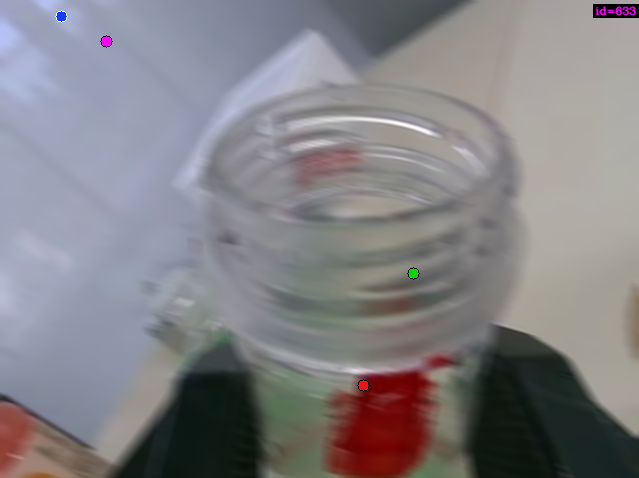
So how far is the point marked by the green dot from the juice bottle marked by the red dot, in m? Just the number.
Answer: 0.015
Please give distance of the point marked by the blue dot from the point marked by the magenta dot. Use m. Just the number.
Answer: 0.062
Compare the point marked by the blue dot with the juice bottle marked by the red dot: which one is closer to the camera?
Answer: juice bottle marked by the red dot
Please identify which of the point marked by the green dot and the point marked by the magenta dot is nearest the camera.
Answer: point marked by the green dot
